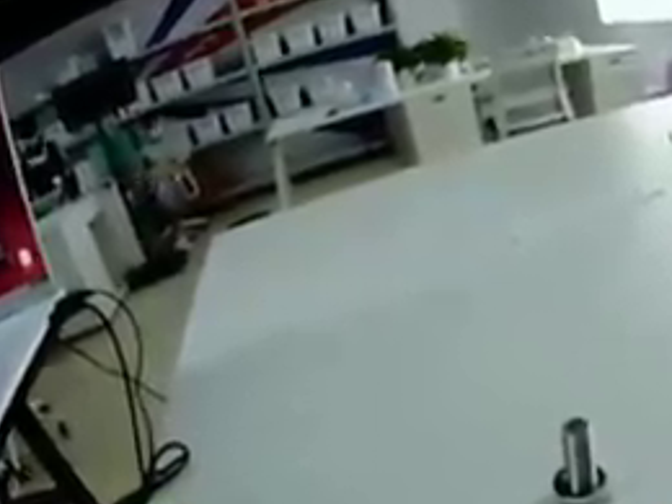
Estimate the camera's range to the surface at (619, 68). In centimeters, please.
Estimated at 296.4 cm.

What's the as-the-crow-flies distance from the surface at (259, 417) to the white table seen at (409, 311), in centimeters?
Around 22.2 cm.

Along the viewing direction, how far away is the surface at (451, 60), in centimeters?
Looks like 335.3 cm.

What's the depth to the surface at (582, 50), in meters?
I'd estimate 3.088 m.

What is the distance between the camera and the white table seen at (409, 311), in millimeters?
About 647 mm from the camera.

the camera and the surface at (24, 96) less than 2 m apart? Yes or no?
No

